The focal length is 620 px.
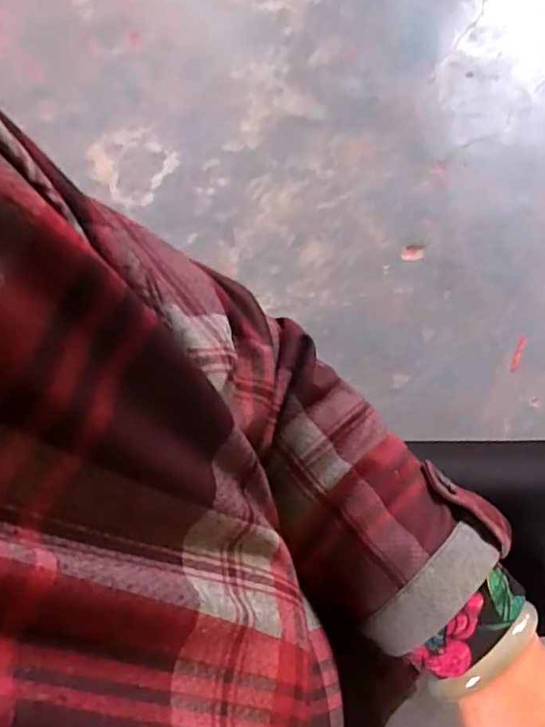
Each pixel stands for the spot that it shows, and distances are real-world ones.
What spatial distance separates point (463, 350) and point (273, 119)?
53.9cm

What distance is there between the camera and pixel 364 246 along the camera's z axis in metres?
1.026

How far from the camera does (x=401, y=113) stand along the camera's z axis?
1117 millimetres

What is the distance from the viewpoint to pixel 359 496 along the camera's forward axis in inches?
12.34

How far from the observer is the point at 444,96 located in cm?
113.4

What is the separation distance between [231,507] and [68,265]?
0.092 metres

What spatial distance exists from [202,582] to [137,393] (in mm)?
67

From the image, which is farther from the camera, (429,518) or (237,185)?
(237,185)

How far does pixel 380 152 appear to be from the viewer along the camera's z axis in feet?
3.675

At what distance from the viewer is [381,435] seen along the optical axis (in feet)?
1.114

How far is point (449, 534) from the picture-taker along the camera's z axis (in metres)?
0.310

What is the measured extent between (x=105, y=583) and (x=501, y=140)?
1.141 m

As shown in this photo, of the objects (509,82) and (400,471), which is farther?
(509,82)

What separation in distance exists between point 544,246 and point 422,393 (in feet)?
1.040

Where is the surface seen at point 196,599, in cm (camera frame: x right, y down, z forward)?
(-2.3, 7.6, 19.5)

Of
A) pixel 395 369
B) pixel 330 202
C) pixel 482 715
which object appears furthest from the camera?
pixel 330 202

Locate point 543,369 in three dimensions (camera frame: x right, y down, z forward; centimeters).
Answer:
(40.3, 1.0, 88.1)

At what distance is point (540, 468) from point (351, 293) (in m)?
0.676

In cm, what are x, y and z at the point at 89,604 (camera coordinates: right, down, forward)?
(-4.8, 6.6, 17.1)

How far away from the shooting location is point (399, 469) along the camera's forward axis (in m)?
0.329

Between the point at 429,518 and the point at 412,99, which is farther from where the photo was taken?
the point at 412,99

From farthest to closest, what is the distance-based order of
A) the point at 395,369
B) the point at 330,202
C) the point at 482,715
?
the point at 330,202, the point at 395,369, the point at 482,715

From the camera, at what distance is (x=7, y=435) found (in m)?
0.175
